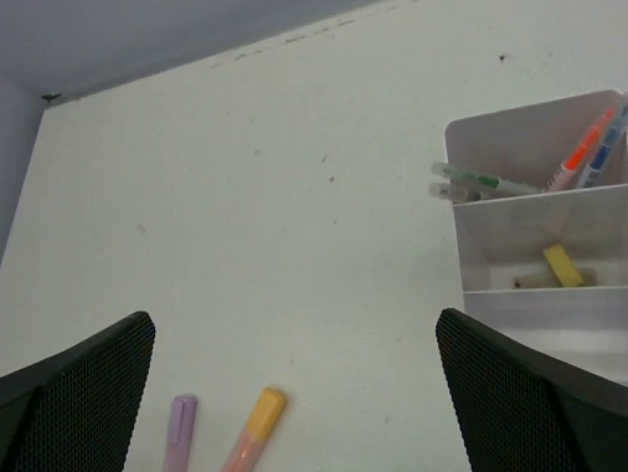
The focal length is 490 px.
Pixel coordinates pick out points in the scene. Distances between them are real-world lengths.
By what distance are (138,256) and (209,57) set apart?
0.280 m

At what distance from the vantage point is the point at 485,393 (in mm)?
112

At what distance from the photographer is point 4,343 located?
66.8cm

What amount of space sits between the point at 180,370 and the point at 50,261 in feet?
1.015

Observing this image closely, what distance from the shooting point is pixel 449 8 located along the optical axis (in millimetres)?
494

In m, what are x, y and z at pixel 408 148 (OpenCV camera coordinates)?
(0.089, -0.082, 0.464)

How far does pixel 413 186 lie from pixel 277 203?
5.77 inches

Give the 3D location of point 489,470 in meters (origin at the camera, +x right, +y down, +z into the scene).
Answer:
(0.040, 0.053, 0.110)

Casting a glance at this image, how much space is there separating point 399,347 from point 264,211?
206 millimetres

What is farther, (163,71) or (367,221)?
(163,71)

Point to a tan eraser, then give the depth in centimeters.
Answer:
(564, 265), 33.8 centimeters

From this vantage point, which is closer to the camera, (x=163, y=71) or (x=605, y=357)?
(x=605, y=357)

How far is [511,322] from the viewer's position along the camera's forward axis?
34.6 centimetres

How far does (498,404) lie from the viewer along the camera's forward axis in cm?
10.5

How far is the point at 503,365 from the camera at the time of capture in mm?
103

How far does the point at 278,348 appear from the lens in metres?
0.458

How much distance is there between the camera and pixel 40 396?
0.082 m

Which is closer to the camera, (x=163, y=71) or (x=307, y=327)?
(x=307, y=327)
